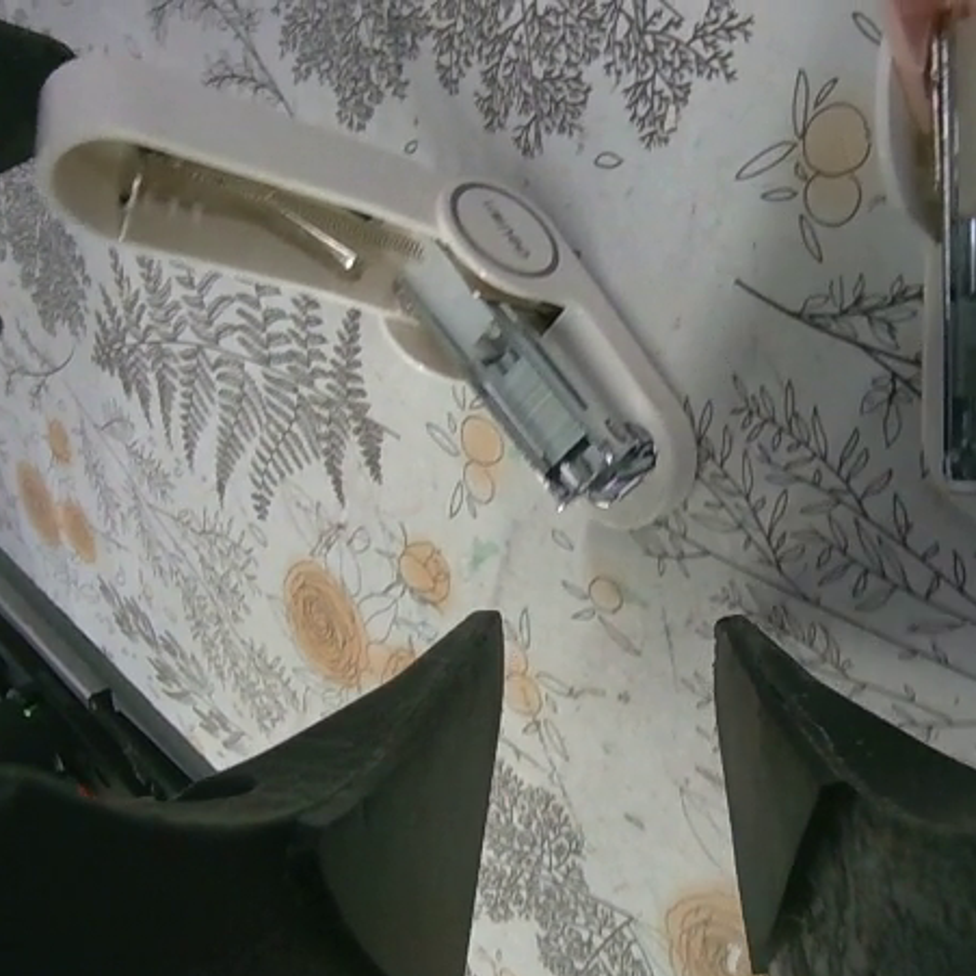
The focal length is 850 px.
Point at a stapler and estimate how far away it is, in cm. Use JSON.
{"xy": [159, 163], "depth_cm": 11.9}
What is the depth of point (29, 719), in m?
0.415
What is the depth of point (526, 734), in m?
0.205
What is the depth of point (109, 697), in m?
0.392
